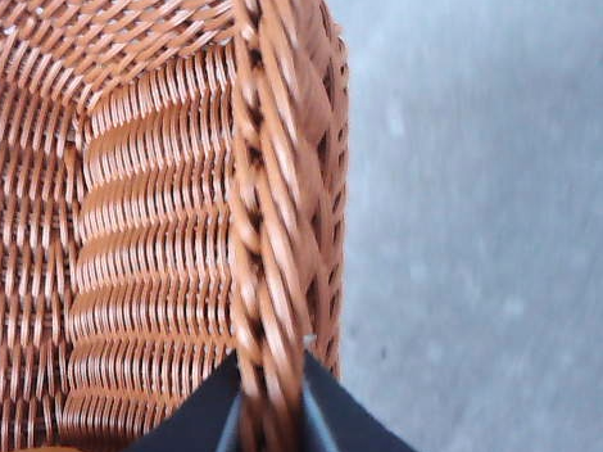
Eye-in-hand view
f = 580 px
How far is the spot at pixel (x=498, y=54) from me, looking through this camera, in inches?
Roughly 15.9 in

From this vantage point, how far off is the spot at pixel (x=109, y=254), in inches?
Roughly 9.7 in

Looking at this photo, is the spot at pixel (x=542, y=222) farther from the camera than the spot at pixel (x=299, y=162)? True or false?
True

